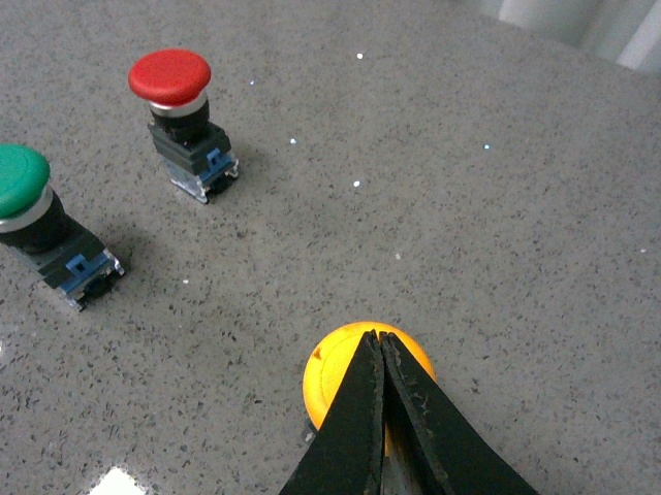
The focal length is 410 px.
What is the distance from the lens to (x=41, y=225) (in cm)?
16.7

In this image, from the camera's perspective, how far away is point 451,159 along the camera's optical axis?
28.9 centimetres

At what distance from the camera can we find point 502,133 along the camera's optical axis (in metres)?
0.307

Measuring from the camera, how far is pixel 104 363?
194 millimetres

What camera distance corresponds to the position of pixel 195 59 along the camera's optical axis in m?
0.204

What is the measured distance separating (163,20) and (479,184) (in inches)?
12.52

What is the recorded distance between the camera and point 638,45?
1.191ft

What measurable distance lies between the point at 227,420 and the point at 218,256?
0.089 meters

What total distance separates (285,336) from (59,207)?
11.8cm

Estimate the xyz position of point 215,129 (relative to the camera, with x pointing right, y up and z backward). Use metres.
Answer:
(-0.065, 0.069, -0.230)

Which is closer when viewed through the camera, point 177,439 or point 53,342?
point 177,439

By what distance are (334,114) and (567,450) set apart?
0.254 m

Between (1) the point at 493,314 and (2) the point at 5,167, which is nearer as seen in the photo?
(2) the point at 5,167

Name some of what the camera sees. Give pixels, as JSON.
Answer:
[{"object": "yellow cap", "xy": [333, 378]}]

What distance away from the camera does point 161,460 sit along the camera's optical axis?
0.566 feet

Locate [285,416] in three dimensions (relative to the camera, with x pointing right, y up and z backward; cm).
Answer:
(-2.1, -7.6, -18.9)

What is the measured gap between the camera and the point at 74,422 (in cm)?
17.9

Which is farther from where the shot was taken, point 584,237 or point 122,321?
point 584,237
